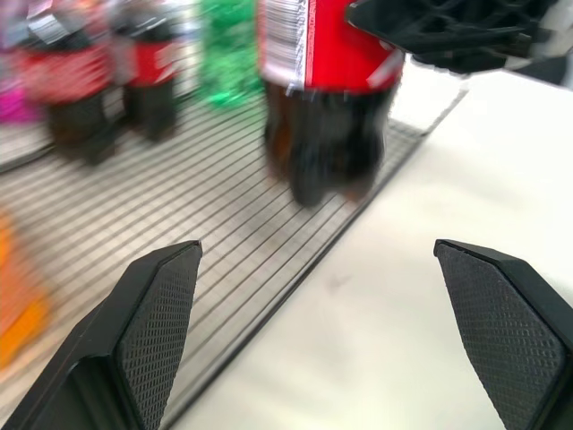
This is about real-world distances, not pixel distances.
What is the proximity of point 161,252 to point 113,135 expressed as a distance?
0.867 feet

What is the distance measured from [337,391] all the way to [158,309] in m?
0.163

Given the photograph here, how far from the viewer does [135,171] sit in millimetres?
318

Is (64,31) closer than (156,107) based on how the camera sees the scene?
Yes

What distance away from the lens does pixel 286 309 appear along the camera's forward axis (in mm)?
236

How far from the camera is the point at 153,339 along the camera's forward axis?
7.0 centimetres

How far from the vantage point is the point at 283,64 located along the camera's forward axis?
0.137 meters

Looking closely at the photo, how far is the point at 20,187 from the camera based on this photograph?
28.6cm

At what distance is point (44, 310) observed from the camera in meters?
0.198

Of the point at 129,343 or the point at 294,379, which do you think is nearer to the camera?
the point at 129,343

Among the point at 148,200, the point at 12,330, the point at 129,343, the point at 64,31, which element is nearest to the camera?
the point at 129,343

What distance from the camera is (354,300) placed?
24.7 centimetres

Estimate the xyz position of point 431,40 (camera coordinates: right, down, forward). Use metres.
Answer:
(0.048, -0.058, 0.116)

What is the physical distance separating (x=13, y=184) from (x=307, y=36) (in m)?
0.285

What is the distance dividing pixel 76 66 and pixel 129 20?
58mm

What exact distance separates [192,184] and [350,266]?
155 millimetres

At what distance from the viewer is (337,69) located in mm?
132

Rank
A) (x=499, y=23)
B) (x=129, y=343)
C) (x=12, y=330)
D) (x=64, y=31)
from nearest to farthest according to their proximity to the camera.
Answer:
1. (x=129, y=343)
2. (x=499, y=23)
3. (x=12, y=330)
4. (x=64, y=31)

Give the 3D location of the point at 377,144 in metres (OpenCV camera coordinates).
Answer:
(0.043, -0.034, 0.168)

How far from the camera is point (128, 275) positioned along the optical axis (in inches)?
2.95

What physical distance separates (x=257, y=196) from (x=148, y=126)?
4.94 inches

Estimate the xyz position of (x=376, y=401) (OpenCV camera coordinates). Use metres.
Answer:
(0.051, 0.105, 0.198)

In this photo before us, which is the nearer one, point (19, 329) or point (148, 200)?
point (19, 329)
